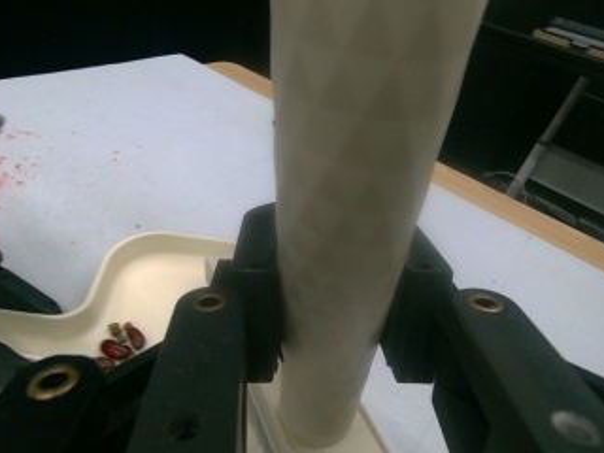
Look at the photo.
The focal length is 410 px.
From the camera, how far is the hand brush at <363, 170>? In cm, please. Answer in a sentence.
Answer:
Relative to the camera, the hand brush at <363, 170> sits at a depth of 5.7cm.
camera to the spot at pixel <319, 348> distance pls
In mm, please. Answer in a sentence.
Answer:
The spot at pixel <319, 348> is at a depth of 84mm.
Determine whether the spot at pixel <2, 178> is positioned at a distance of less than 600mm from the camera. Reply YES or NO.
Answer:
YES.
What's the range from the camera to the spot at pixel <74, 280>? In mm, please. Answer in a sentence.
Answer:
Measured from the camera, the spot at pixel <74, 280> is 247mm away.
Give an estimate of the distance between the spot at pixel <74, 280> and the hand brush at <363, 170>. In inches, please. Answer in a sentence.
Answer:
A string stretched from the spot at pixel <74, 280> to the hand brush at <363, 170> would measure 9.6in.
